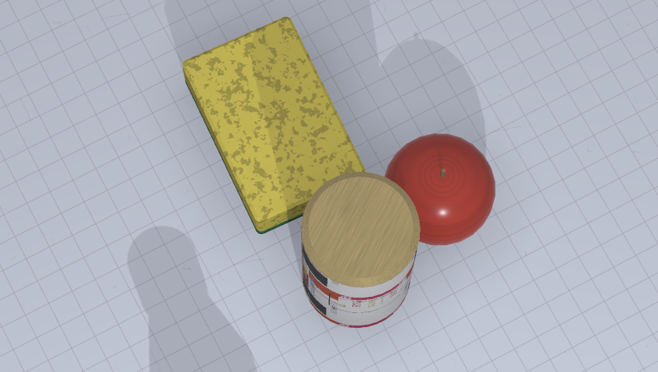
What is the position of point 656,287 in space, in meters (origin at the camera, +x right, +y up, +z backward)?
(0.200, -0.062, -1.222)

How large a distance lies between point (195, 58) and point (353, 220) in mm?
180

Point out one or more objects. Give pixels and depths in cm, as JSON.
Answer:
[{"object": "sponge", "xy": [271, 121], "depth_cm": 121.3}]

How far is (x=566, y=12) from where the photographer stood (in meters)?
1.270

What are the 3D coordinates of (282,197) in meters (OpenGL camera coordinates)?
(-0.028, -0.007, -1.201)

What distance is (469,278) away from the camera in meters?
1.223

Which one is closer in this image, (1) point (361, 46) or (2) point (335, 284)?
(2) point (335, 284)

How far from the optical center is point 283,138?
1211 mm

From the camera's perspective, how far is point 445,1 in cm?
127.1

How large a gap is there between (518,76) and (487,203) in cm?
10.9

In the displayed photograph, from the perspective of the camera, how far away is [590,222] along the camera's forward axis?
123.3 cm

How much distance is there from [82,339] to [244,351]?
9.8 cm

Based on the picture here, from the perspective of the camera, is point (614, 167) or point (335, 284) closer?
point (335, 284)

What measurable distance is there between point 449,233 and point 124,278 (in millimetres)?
202

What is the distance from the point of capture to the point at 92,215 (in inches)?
48.49

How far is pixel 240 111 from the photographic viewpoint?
3.986ft

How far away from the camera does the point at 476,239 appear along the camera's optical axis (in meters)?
1.230

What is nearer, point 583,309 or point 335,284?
point 335,284
